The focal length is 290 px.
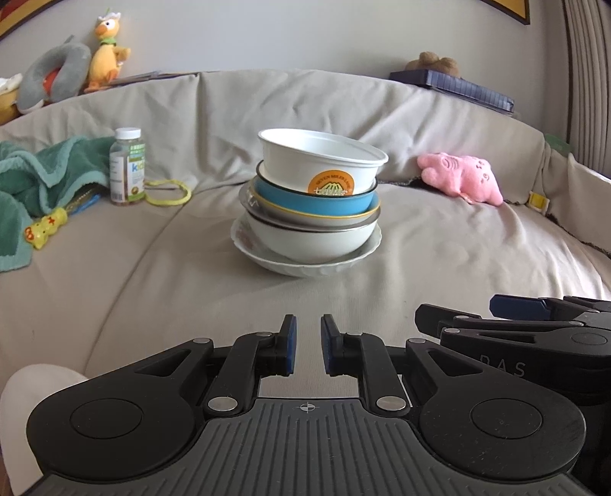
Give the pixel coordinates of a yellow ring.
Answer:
(168, 193)

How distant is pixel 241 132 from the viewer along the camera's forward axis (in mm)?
641

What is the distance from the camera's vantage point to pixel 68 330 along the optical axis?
9.03 inches

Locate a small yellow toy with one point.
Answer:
(44, 229)

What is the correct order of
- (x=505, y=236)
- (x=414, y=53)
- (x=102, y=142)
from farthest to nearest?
(x=414, y=53) → (x=102, y=142) → (x=505, y=236)

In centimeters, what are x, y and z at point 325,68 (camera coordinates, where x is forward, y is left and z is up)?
(78.7, -6.2, 59.4)

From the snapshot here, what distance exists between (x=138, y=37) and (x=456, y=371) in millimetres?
1129

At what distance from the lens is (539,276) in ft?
1.165

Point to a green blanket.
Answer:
(46, 172)

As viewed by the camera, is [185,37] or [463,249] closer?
[463,249]

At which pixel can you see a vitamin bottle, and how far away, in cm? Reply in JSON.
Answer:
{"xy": [127, 168], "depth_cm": 48.6}

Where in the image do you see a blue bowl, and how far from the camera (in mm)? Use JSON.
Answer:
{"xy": [302, 198], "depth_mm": 276}

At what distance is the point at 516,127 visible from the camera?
2.260 feet

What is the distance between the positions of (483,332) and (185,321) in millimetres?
261

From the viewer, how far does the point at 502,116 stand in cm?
67.6

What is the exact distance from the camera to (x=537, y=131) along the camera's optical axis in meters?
0.697

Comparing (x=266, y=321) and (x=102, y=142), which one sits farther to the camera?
(x=102, y=142)

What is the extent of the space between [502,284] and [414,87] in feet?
1.881

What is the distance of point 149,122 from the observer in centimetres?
59.8

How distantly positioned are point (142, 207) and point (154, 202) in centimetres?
3.0

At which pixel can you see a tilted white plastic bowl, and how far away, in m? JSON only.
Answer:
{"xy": [321, 160], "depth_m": 0.255}

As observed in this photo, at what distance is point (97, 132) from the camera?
0.574 meters

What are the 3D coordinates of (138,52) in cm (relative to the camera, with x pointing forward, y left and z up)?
(65.9, 56.4, 67.3)
